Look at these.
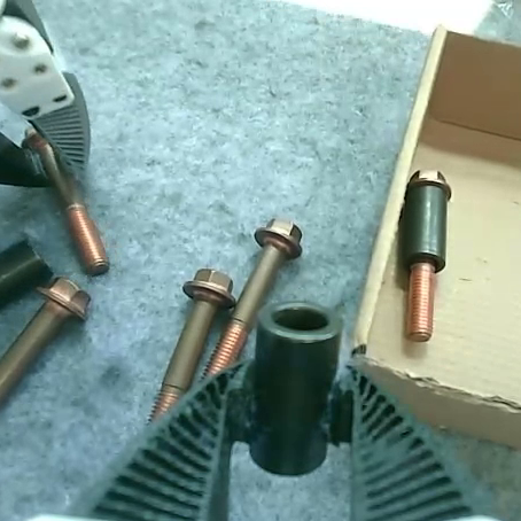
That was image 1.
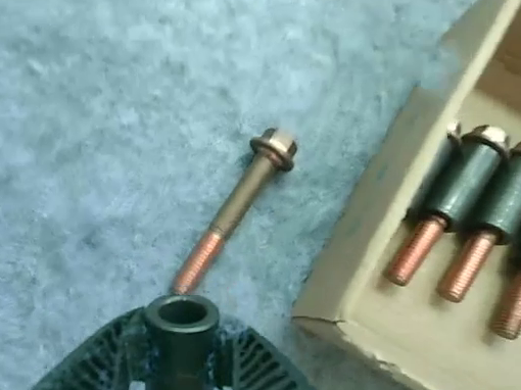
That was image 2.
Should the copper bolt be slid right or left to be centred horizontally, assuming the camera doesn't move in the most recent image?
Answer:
left
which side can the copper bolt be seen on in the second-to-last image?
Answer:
left
